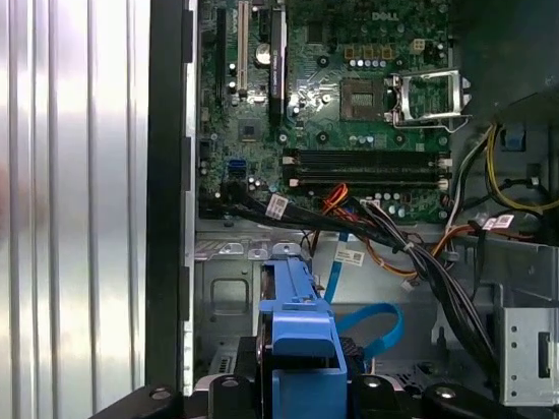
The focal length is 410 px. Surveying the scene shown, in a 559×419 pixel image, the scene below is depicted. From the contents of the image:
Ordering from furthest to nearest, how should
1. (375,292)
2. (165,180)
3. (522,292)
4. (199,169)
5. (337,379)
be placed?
(375,292)
(199,169)
(522,292)
(165,180)
(337,379)

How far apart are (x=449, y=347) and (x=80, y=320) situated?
1.157 feet

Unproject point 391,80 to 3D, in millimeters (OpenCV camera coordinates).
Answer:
(110, -126, 395)

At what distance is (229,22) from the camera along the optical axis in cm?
38.6

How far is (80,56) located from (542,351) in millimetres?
461

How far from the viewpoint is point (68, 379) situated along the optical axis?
0.402 meters

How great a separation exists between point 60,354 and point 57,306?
0.048 m

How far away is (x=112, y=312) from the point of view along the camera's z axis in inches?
15.90

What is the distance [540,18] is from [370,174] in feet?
0.567

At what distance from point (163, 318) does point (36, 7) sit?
36.3 centimetres

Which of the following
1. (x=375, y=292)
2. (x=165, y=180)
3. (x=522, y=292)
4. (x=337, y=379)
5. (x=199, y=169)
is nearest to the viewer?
(x=337, y=379)

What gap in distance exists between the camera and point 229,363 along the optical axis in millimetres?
374

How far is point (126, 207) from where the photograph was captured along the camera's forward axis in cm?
40.3

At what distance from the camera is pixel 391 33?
0.396 m

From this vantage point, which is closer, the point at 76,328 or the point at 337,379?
the point at 337,379

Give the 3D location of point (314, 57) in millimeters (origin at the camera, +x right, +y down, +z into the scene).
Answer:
(34, -149, 393)

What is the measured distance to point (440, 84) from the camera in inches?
15.65

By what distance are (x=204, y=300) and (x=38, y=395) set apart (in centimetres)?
19.5

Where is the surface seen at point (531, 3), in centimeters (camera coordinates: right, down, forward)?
(18.3, -15.0, 29.2)

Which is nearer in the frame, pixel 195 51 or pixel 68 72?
pixel 195 51

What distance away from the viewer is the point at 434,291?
0.323m

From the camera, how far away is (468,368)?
0.374m
